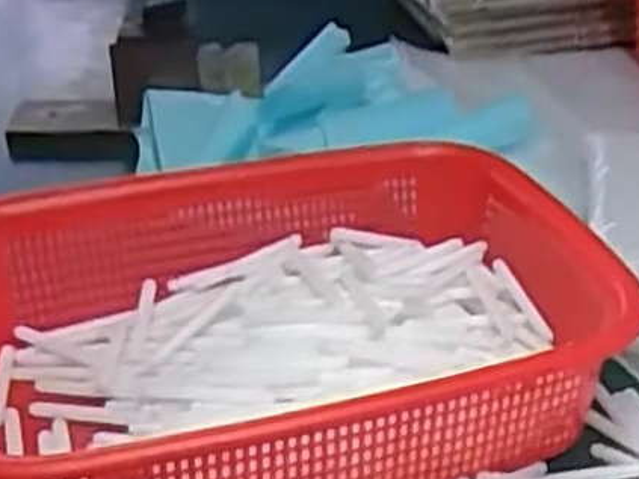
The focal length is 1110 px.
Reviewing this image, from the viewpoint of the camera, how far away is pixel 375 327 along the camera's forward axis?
1.596ft

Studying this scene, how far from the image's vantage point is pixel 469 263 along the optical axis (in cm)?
54.6

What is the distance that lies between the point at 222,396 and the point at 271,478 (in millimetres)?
69

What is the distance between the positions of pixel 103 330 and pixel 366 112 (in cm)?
23.5

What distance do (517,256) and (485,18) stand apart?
35.9 cm

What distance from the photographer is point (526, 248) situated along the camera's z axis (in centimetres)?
53.1

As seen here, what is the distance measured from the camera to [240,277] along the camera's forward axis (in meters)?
0.543

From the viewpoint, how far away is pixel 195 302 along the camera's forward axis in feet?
1.761

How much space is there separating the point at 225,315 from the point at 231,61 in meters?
0.289

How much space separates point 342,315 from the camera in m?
0.499

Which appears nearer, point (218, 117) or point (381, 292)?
point (381, 292)

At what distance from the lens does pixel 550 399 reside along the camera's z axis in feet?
1.409

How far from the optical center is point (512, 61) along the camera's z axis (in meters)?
0.877

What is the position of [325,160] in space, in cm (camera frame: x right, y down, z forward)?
(0.3, -3.9, 55.7)

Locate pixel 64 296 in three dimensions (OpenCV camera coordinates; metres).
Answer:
(-0.118, 0.027, 0.527)

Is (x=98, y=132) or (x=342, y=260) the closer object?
(x=342, y=260)

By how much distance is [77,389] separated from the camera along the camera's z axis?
1.597 ft

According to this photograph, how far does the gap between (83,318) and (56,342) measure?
2.2 cm

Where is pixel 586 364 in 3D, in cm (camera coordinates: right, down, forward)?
(10.4, 4.8, 42.3)

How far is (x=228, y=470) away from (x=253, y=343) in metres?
0.112

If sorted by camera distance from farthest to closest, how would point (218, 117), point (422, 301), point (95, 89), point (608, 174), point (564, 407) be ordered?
point (95, 89)
point (218, 117)
point (608, 174)
point (422, 301)
point (564, 407)

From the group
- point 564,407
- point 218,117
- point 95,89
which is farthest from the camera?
point 95,89

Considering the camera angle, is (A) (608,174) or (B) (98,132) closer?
(A) (608,174)
